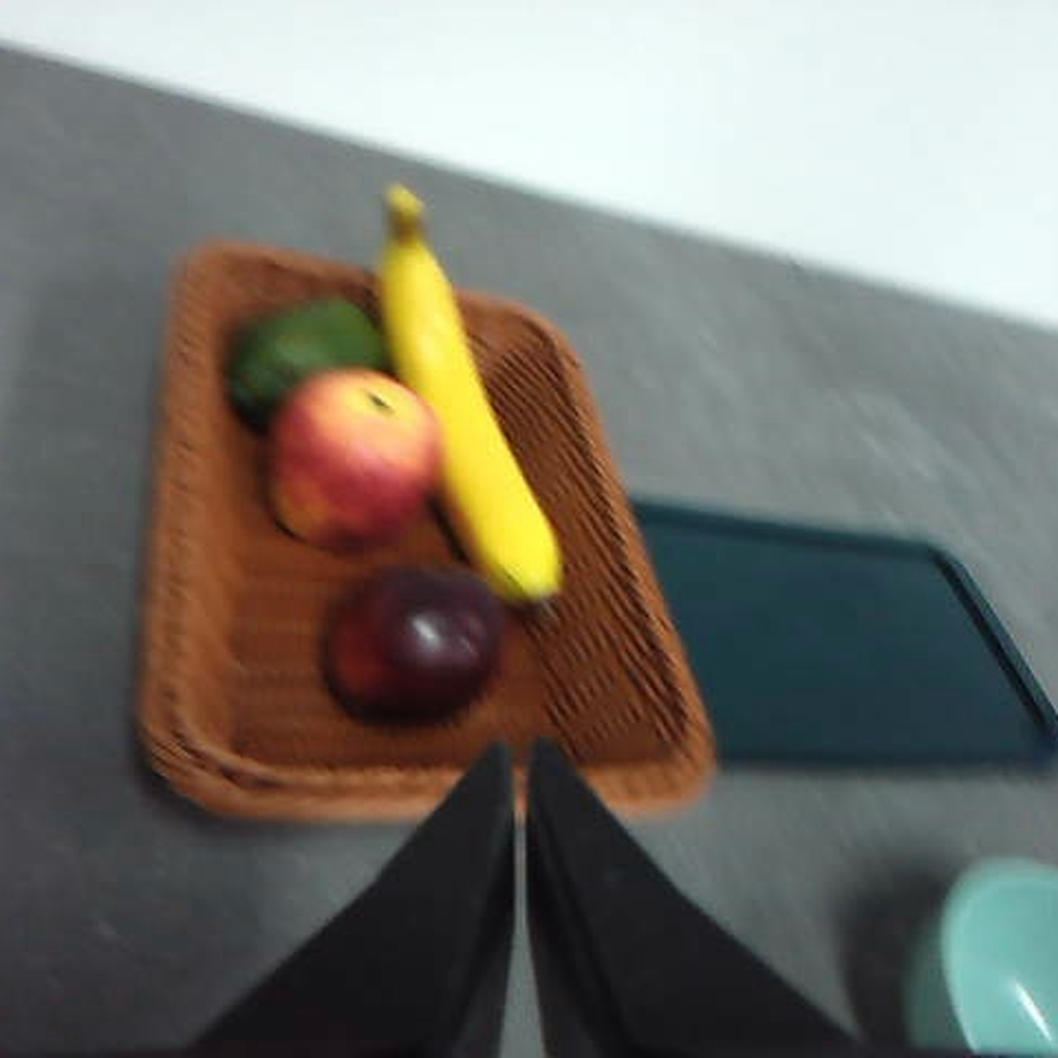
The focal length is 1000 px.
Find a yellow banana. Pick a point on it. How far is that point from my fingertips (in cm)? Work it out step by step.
Where the fingertips would meet: at (529, 770), depth ≈ 12.3 cm
Yellow banana: at (501, 527), depth ≈ 42.0 cm
Ahead = object depth − fingertip depth = 42.0 − 12.3 = 29.7 cm
Right of the fingertips ≈ -0.9 cm
Down from the fingertips ≈ -3.1 cm
Distance = √(ahead² + right² + down²) = √(29.7² + (-0.9)² + (-3.1)²) = 29.9 cm
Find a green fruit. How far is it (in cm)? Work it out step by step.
Location: (320, 336)
Edges: (230, 387), (369, 321)
Span in pixels = √((369 − 230)² + (387 − 321)²) = 154 px
Physical span ≈ 6.9 cm
Depth = focal length × physical span / span in pixels = 1000 × 6.9 / 154 = 44.8 cm
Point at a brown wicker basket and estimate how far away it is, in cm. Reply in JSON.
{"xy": [247, 732], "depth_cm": 35.3}
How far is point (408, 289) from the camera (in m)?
0.453
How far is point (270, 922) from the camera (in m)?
0.321
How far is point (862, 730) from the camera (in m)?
0.487
